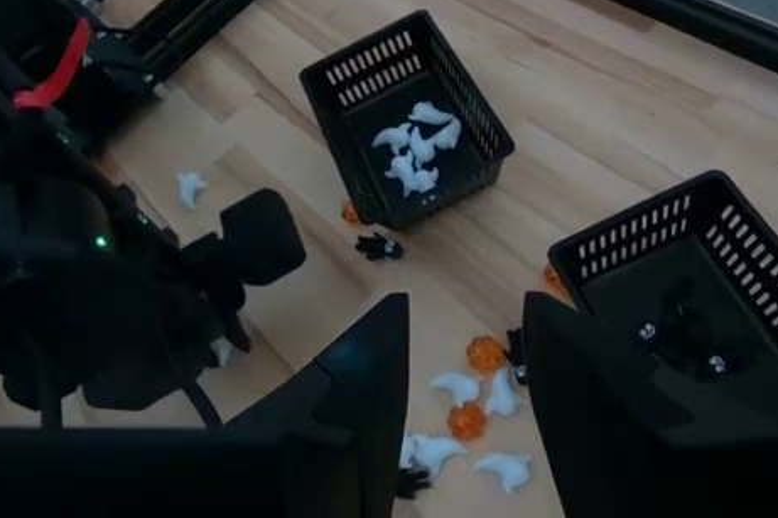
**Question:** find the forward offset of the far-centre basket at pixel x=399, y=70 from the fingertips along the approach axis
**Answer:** 382 mm.

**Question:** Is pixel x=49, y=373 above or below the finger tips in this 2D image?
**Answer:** Below.

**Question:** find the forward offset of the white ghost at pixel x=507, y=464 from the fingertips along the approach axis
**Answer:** 154 mm.

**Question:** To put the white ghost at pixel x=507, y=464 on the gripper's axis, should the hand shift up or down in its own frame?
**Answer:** Down.

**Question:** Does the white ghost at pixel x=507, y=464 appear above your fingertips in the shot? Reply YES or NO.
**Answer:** NO.

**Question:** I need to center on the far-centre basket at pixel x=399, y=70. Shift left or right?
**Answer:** Left.

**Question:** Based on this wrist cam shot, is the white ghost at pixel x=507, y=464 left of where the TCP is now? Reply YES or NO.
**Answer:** NO.

